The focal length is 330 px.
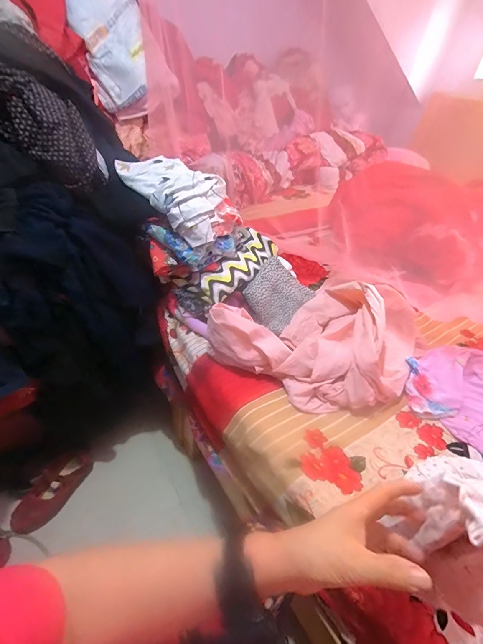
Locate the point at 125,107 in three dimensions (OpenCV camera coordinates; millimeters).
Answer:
(-473, -880, 1338)

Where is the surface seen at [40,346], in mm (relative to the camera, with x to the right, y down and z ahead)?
(-480, 58, 780)

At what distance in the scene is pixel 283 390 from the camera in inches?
27.40

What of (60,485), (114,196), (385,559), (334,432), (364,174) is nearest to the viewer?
(385,559)

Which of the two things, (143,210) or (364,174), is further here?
(364,174)

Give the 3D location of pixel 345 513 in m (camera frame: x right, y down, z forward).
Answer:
(0.098, 0.180, 0.307)

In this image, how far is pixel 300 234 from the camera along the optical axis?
1.280m

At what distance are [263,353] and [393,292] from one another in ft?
1.378

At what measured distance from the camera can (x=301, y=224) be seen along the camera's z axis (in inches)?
54.42

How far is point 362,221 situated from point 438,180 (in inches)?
12.76

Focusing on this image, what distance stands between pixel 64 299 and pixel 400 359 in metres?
0.793

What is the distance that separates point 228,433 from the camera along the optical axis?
0.676m

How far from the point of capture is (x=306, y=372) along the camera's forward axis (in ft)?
2.250

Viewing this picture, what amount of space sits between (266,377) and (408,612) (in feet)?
1.383

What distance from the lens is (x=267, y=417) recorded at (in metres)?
0.652

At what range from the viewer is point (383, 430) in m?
0.648

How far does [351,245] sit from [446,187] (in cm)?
40.7

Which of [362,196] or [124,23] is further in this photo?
[124,23]

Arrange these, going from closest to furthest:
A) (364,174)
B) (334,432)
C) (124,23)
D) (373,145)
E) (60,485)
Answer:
(334,432) < (60,485) < (364,174) < (124,23) < (373,145)

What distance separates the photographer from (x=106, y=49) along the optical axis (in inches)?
49.19

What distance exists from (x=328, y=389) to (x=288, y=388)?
0.270ft

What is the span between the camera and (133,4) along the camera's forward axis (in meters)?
1.374

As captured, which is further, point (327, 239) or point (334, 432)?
point (327, 239)
